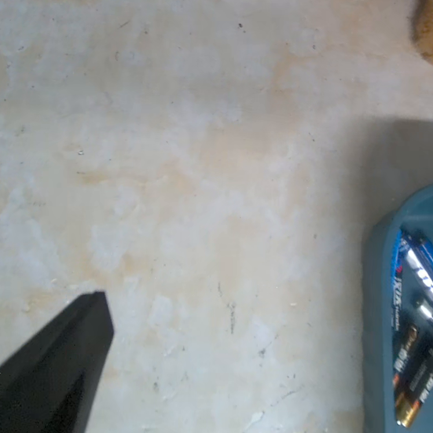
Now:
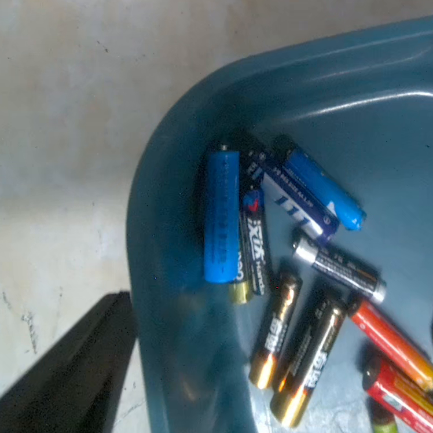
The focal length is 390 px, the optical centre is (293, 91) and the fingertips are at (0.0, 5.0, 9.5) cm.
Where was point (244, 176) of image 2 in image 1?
[398, 248]
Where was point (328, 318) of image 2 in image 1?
out of view
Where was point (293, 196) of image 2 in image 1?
[426, 269]
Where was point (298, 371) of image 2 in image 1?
[416, 389]
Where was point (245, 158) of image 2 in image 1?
[401, 237]
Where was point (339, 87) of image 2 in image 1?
out of view
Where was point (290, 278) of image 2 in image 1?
[413, 324]
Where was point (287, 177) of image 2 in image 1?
[421, 255]
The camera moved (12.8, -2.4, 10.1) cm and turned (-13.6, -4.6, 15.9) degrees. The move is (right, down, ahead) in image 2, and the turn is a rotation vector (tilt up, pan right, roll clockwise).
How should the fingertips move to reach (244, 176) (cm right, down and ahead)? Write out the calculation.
Same point in image 1: (398, 248)
Lens distortion: small
Corrected for the turn = (398, 248) rotated by (13.6, 4.6, -15.9) degrees = (451, 115)
Disparity in x = 451 − 244 = 207 px
Pixels from centre = 451 − 293 = 158 px
Depth = (focal length × move right − pixels from centre × move ahead) / disparity = (390 × 12.8 − 158 × 10.1) / 207 = (4992 − 1595.8) / 207 = 3396.2 / 207 = 16.4 cm
Right of the camera ≈ -2.1 cm
Down from the camera ≈ 3.3 cm
From the fingertips = (right, down, depth) − fingertips = (-2.1, 3.3, 16.4) − (0.0, 5.0, 9.5) = (-2.1, -1.7, 6.9) cm
Between the fingers? no
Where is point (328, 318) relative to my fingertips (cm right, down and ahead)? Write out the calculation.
Same point in image 1: out of view, so can't triangulate
Depth by eye ≈ 16.7 cm
Right of the camera ≈ 1.5 cm
Down from the camera ≈ 9.1 cm
From the fingertips = (right, down, depth) − fingertips = (1.5, 9.1, 16.7) − (0.0, 5.0, 9.5) = (1.5, 4.1, 7.2) cm
Between the fingers? no
